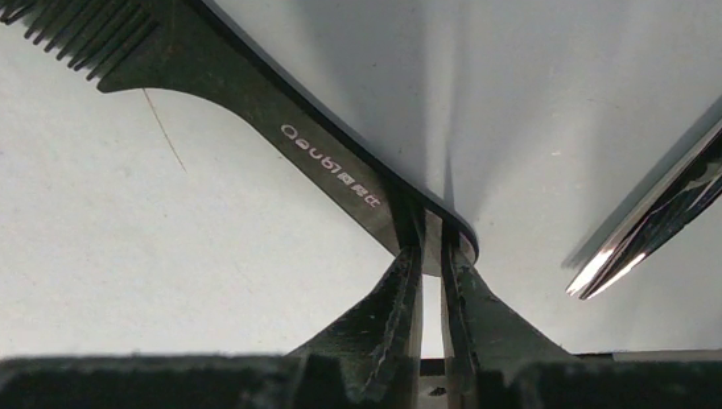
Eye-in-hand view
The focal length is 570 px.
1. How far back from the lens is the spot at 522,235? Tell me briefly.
Looks like 14.3 cm.
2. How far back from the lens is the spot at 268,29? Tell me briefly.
Looks like 10.8 cm.
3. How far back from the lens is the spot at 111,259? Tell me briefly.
Looks like 16.7 cm.
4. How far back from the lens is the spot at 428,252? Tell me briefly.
Looks like 14.5 cm.
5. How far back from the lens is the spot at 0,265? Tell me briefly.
Looks like 17.5 cm.
